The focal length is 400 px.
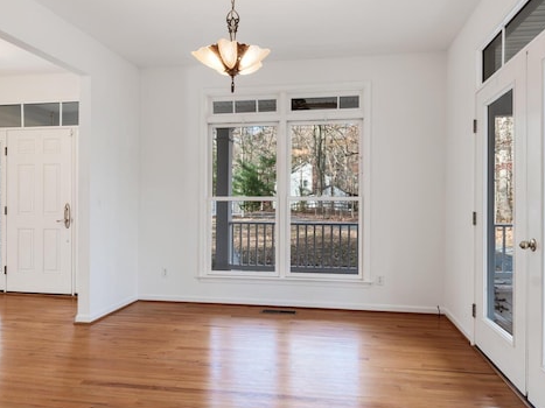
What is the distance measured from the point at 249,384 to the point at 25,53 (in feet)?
13.9

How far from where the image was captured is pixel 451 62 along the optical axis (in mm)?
4181

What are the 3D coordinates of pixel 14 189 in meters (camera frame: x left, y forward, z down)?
(3.47, 5.37, -0.20)

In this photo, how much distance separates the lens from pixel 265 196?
16.0 feet

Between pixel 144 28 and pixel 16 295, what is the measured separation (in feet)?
12.8

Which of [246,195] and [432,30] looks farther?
[246,195]

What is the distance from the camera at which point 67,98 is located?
5.22 meters

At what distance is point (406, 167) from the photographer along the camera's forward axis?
4470 millimetres

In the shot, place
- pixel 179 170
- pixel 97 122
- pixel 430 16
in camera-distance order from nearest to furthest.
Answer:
pixel 430 16 → pixel 97 122 → pixel 179 170

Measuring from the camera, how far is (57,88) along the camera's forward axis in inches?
206

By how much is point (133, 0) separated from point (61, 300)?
3752 millimetres

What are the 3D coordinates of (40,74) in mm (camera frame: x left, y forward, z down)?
(3085, 5242, -1734)

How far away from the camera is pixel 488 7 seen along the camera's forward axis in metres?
3.07

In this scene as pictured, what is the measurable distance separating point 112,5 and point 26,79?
275 centimetres

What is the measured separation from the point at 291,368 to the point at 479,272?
1738 millimetres

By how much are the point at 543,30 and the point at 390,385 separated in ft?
7.95

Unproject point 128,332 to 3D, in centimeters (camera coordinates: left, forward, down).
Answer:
(136, 384, 122)

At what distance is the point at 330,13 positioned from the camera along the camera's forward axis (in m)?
3.47

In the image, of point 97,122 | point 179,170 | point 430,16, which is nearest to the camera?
point 430,16

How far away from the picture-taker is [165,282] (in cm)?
502

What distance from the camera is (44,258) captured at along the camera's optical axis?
5.30 meters

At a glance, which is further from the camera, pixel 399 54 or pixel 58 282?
pixel 58 282

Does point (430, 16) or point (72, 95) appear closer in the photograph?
point (430, 16)
